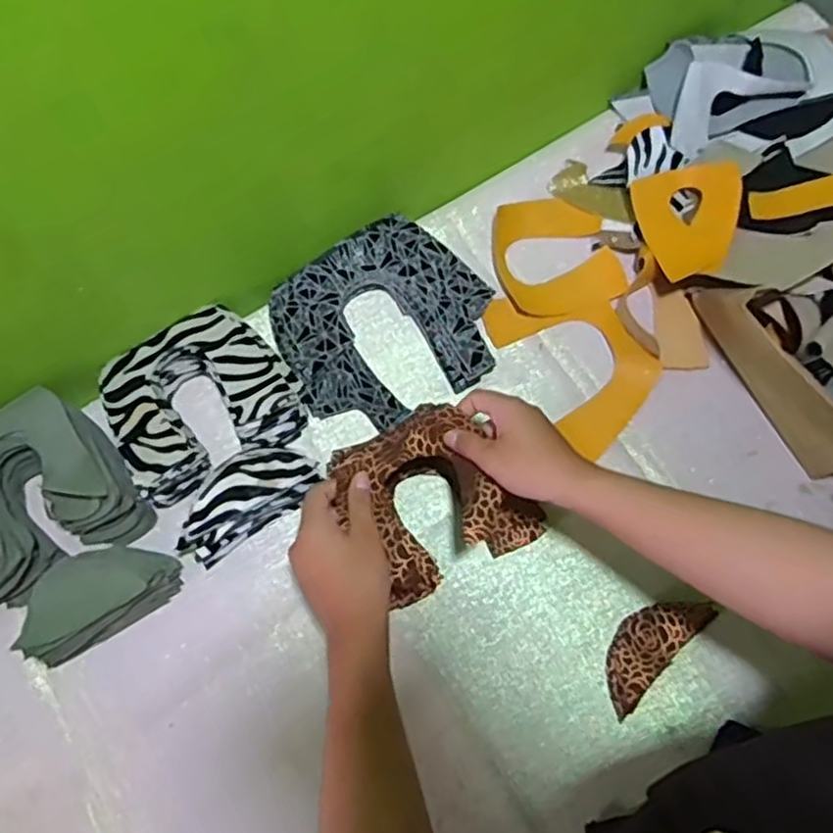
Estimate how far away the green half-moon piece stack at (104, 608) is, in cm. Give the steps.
Edges: (14, 649), (173, 557)
True size ≈ 15.1 cm
Size in pixels = √((173 − 14)² + (649 − 557)²) = 184 px
Focal length ≈ 710 px
Depth = focal length × true size ÷ size in pixels = 710 × 15.1 ÷ 184 = 58.3 cm
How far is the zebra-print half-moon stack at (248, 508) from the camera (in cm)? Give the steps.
Edges: (176, 549), (309, 458)
True size ≈ 13.8 cm
Size in pixels = √((309 − 176)² + (549 − 458)²) = 161 px
Depth = focal length × true size ÷ size in pixels = 710 × 13.8 ÷ 161 = 60.9 cm
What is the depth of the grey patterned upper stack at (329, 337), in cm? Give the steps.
Edges: (302, 389), (494, 292)
True size ≈ 20.4 cm
Size in pixels = √((494 − 302)² + (389 − 292)²) = 215 px
Depth = focal length × true size ÷ size in pixels = 710 × 20.4 ÷ 215 = 67.4 cm
